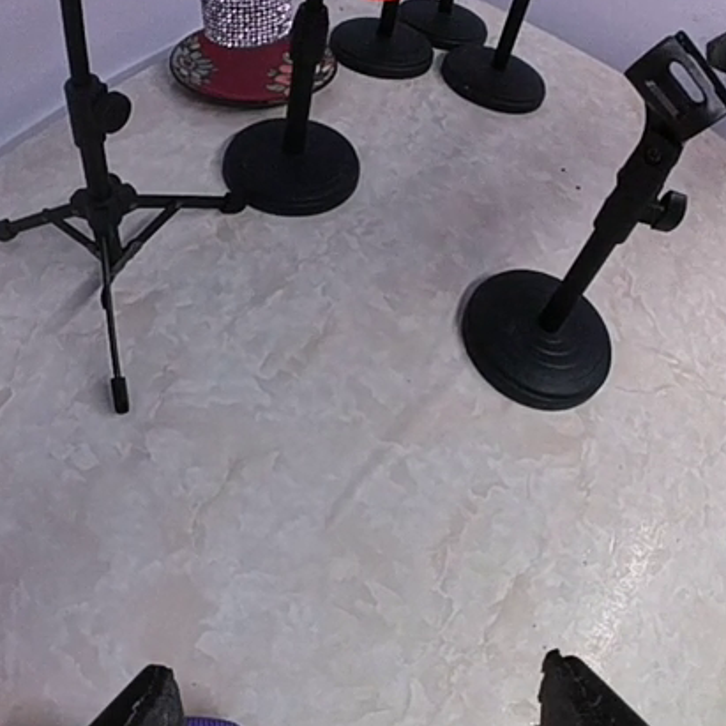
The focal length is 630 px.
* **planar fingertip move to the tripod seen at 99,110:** Left: 0.128 metres; up: 0.090 metres
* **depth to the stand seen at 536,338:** 0.413 metres
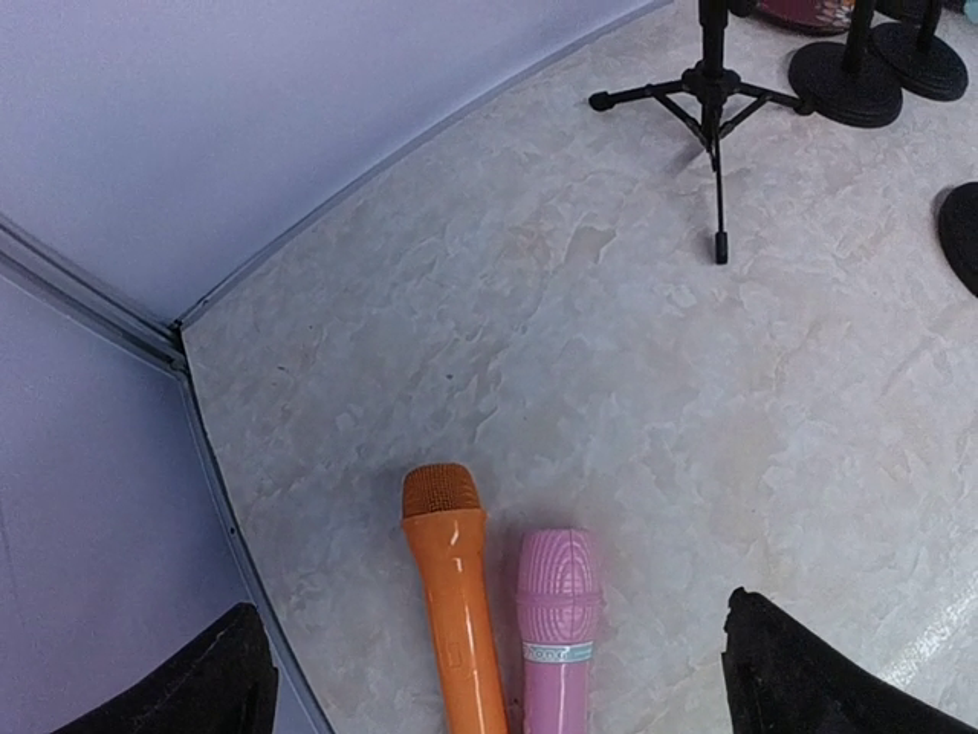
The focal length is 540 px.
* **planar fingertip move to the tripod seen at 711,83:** Right: 0.148 metres; up: 0.123 metres
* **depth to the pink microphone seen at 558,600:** 0.250 metres
